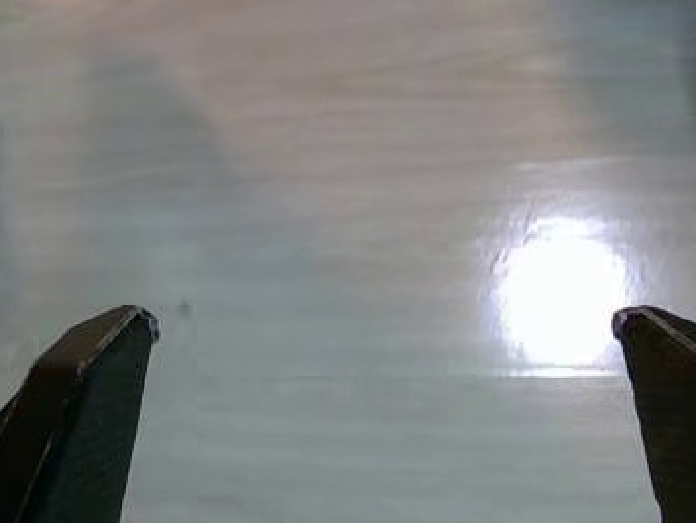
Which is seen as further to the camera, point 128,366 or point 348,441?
point 348,441

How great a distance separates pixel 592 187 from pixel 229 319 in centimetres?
31.2

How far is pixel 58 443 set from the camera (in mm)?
76

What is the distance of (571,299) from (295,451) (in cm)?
27.0

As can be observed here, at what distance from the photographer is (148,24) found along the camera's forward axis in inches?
23.76

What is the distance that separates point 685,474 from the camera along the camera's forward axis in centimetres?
9.4

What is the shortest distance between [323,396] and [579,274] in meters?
0.234

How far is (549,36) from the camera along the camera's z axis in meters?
0.567

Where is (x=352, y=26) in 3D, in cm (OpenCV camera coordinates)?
(0.3, -17.3, 58.2)

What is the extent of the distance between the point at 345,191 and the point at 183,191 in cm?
13.2

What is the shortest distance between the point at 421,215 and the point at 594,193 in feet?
0.426

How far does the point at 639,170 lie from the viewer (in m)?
0.590

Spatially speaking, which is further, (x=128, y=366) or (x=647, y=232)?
(x=647, y=232)

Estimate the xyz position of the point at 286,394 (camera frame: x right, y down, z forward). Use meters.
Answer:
(-0.053, 0.113, 0.694)

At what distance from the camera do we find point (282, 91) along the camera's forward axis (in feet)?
1.989

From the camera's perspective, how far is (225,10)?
0.591m

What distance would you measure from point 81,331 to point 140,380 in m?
0.014

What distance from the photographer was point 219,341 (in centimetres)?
68.9

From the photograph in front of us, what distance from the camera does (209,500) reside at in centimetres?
74.4

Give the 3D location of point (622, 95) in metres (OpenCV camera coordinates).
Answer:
(0.197, -0.120, 0.575)
